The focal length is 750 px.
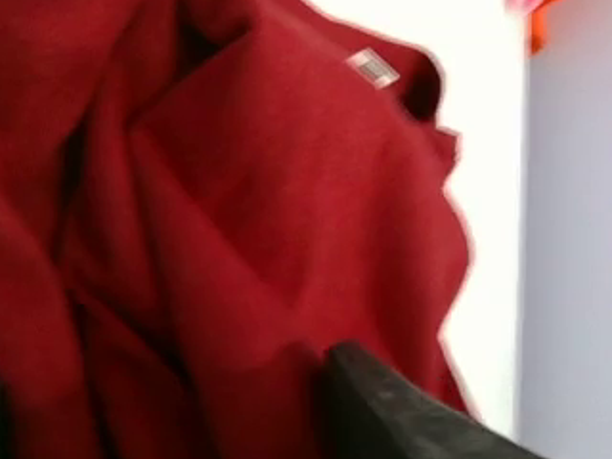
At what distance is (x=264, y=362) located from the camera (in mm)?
126

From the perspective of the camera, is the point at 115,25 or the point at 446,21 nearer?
the point at 115,25

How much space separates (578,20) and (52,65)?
670 mm

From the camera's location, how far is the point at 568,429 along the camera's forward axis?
2.432ft

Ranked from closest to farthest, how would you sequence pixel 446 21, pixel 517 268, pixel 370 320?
pixel 370 320, pixel 446 21, pixel 517 268

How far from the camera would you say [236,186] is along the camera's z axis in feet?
0.456

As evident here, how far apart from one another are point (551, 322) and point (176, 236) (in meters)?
0.665

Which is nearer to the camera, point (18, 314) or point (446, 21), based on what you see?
point (18, 314)

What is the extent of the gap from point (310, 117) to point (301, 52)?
1.3cm

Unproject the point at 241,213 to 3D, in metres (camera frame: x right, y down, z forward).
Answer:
(-0.012, -0.003, 0.139)

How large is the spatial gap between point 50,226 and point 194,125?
32 millimetres

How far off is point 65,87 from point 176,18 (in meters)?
0.029

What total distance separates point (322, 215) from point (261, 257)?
0.69 inches

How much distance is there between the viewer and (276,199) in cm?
14.2

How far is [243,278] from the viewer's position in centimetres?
13.2

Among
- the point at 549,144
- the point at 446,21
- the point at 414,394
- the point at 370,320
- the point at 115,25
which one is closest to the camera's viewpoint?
the point at 414,394

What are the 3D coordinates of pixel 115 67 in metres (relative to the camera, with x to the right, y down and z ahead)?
(-0.035, -0.029, 0.135)

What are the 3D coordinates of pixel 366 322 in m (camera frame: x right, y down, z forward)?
(0.013, 0.020, 0.166)

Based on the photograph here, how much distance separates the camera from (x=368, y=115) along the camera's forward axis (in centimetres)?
16.7

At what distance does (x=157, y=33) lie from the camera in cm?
13.9

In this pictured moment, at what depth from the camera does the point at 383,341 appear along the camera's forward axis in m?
0.171

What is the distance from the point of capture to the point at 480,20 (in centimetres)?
50.5
